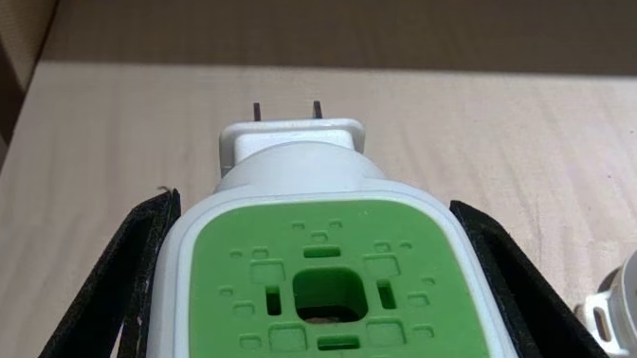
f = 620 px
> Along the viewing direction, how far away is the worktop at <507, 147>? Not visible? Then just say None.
approx. 23.6 cm
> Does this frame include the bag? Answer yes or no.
no
